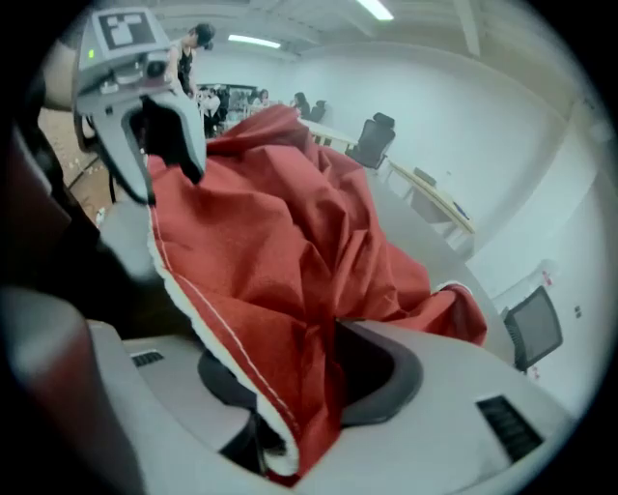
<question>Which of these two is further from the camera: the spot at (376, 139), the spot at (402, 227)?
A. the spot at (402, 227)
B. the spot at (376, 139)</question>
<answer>B. the spot at (376, 139)</answer>
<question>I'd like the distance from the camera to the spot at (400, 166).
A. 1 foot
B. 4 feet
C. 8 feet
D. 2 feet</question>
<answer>B. 4 feet</answer>
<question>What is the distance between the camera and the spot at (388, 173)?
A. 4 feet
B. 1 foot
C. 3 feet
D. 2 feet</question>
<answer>A. 4 feet</answer>
